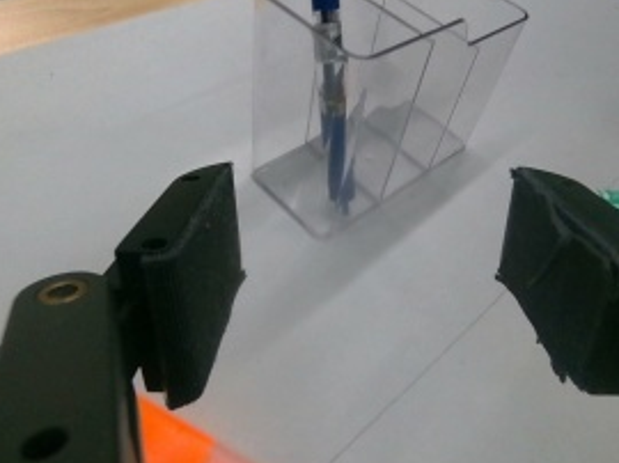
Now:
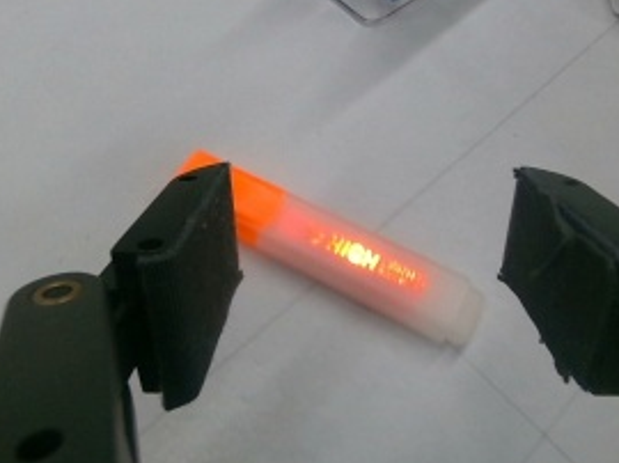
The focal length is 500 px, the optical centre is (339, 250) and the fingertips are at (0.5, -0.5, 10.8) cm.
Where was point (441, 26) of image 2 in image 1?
[390, 240]
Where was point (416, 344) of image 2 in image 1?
out of view
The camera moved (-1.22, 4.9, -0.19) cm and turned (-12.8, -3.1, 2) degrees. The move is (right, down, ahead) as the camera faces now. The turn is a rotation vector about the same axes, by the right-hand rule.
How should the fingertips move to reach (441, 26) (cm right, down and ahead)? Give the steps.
Match in image 1: (390, 240)
Lens distortion: small
Corrected for the turn = (390, 240) rotated by (12.8, 3.1, -2) degrees = (417, 123)
Disparity in y = 123 − 26 = 97 px
Pixels from centre = 123 − 250 = -127 px
Depth = (focal length × move down − pixels from centre × move ahead) / disparity = (500 × 4.9 − (-127) × (-0.19)) / 97 = (2450 − 24.13) / 97 = 2425.87 / 97 = 25.0 cm
Right of the camera = (x − centre x) × depth / focal length = (441 − 339) × 25.0 / 500 = 5.1 cm
Down from the camera = (y − centre y) × depth / focal length = (26 − 250) × 25.0 / 500 = -11.2 cm
Offset = (right, down, depth) − fingertips = (5.1, -11.2, 25.0) − (0.5, -0.5, 10.8) = (4.6, -10.7, 14.2) cm
Between the fingers? no
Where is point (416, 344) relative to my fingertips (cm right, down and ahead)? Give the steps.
Match in image 1: out of view, so can't triangulate
Estimated depth ≈ 17.8 cm
Right of the camera = (x − centre x) × depth / focal length = (416 − 339) × 17.8 / 500 = 2.7 cm
Down from the camera = (y − centre y) × depth / focal length = (344 − 250) × 17.8 / 500 = 3.3 cm
Offset = (right, down, depth) − fingertips = (2.7, 3.3, 17.8) − (0.5, -0.5, 10.8) = (2.2, 3.8, 7.0) cm
Between the fingers? no
